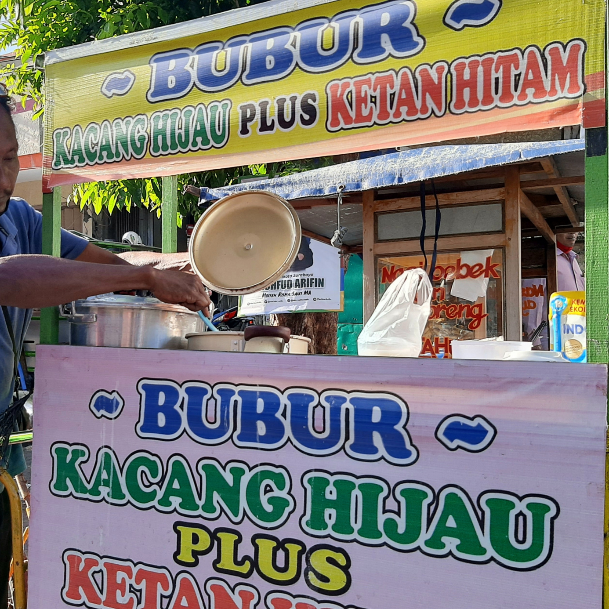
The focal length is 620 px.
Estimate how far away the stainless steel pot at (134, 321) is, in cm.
164.4
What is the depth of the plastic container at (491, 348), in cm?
179.4
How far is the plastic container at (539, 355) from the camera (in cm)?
154.6
